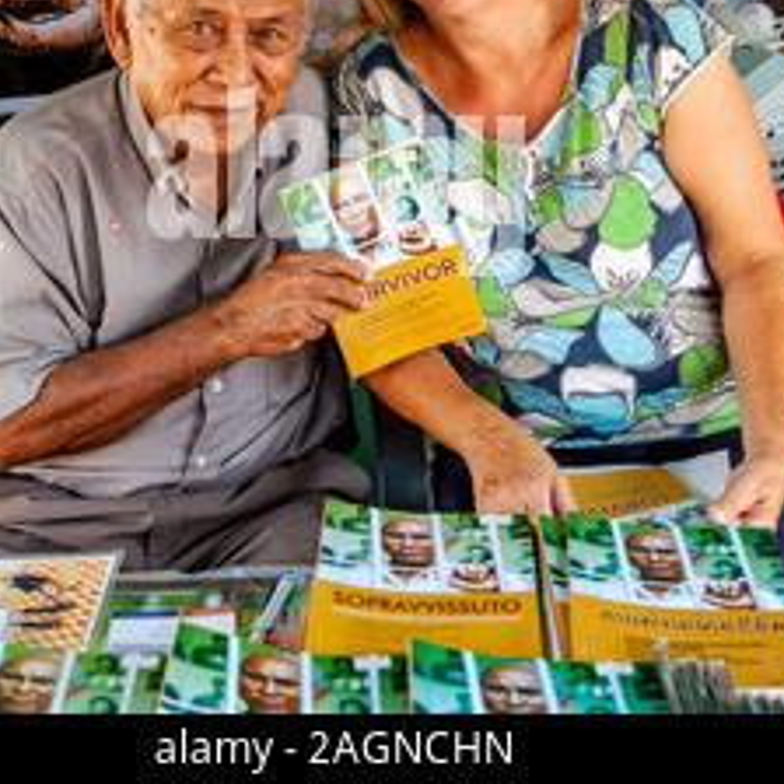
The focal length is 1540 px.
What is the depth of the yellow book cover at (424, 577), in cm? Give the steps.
Edges: (310, 583), (539, 586)
Physical span ≈ 20.1 cm
Apparent span = √((539 - 310)² + (586 - 583)²) = 229 px
Distance from the camera = focal length × physical span / apparent span = 1540 × 20.1 / 229 = 135.2 cm
